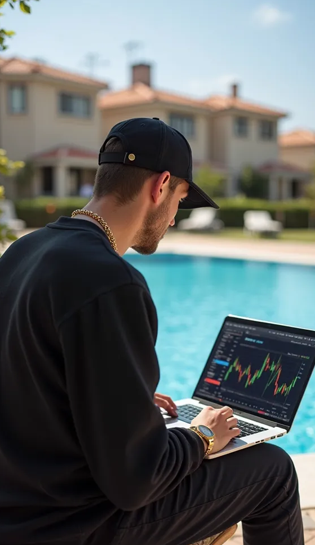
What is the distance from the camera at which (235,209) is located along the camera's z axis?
3142cm

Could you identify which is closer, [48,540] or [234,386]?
[48,540]

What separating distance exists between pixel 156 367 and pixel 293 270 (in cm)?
1618

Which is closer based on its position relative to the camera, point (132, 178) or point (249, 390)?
point (132, 178)

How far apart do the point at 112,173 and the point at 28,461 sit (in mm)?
871

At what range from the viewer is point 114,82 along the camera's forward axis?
36.2 m

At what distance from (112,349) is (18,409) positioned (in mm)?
366

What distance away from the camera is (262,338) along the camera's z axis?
8.63 feet

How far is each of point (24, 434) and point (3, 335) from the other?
0.28 meters

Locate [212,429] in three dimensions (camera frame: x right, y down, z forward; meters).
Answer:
(0.18, 0.51, 2.08)

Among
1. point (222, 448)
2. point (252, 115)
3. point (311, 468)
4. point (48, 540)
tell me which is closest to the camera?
point (48, 540)

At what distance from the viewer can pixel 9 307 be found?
1851 mm

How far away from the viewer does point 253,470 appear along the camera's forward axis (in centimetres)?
210

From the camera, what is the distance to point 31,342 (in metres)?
1.70

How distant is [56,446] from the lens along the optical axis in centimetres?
175

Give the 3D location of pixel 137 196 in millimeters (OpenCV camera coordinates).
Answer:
(-60, -231, 1969)

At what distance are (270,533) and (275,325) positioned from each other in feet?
2.61

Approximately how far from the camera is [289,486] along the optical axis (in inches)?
85.8

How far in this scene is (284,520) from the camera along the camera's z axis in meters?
2.17

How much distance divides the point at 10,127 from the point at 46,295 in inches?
1321

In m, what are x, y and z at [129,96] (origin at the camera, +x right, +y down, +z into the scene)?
(-1.75, -10.93, 39.85)

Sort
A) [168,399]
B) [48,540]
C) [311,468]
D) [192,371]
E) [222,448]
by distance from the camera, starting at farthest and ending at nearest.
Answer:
[192,371]
[311,468]
[168,399]
[222,448]
[48,540]

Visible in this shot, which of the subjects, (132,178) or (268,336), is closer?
(132,178)
